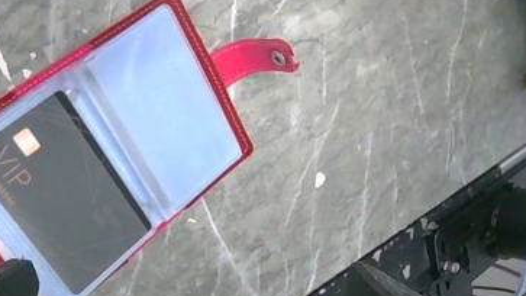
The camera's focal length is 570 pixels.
Question: By how much, and which way, is the card holder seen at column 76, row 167 off to the side of the gripper?
Answer: Left by 6.7cm

Question: Which direction, left or right, aligns the end effector with the dark card?
Answer: Left

Question: In the approach direction, what's the distance between the fingertips and the dark card?
Answer: Roughly 10.0cm

